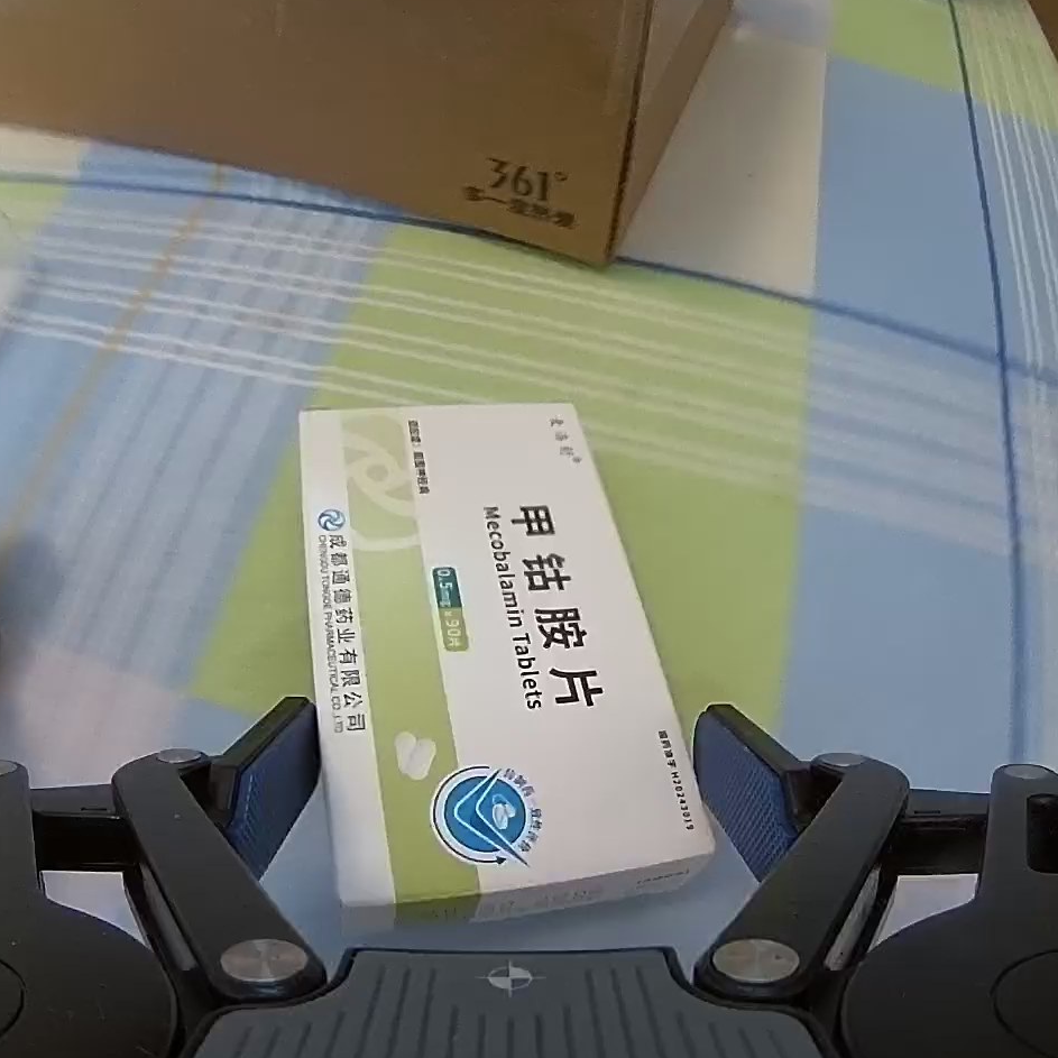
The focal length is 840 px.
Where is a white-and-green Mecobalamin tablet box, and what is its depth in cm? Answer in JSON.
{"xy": [507, 756], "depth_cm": 13.4}
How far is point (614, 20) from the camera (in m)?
0.178
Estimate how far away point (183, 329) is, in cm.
25.2
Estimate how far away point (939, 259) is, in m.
0.275
